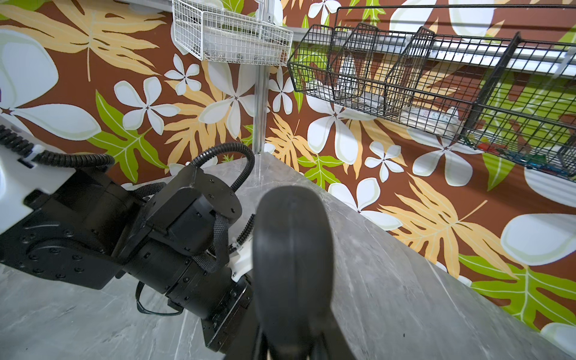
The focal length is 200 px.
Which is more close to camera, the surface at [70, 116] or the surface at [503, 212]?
The surface at [503, 212].

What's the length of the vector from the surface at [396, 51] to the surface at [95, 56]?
0.638 m.

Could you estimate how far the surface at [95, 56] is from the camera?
0.439 m.

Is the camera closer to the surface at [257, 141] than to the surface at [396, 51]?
No.

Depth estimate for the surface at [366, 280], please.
0.408 m.

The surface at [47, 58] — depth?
0.396 m.

